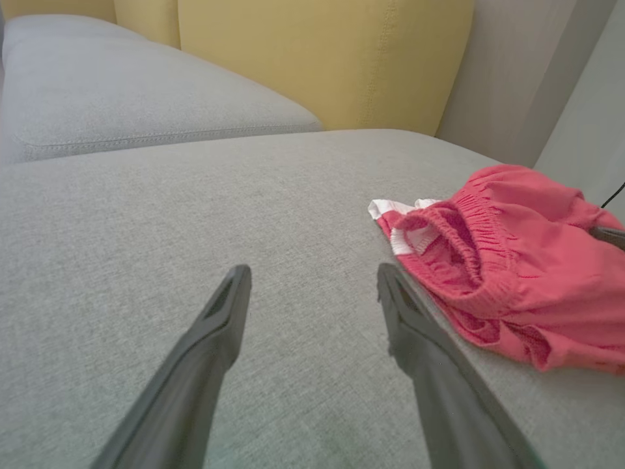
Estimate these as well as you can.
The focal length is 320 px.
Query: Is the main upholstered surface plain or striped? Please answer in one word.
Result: Plain
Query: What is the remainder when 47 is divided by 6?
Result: The remainder is 5.
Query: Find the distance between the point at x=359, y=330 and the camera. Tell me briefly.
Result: It's 6.4 inches away.
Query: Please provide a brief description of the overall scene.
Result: The photo shows a grey upholstered surface, with a lighter grey cushion and yellow upholstery behind it. A crumpled reddish-pink fabric item with white trim lies on the right. Two dark gripper fingers extend into view from the bottom.
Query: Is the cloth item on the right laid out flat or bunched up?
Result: It is bunched up.
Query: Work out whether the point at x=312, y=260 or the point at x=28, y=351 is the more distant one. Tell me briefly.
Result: That would be the point at x=312, y=260.
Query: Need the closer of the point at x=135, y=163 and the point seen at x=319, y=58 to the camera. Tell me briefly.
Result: The point at x=135, y=163 sits closer.
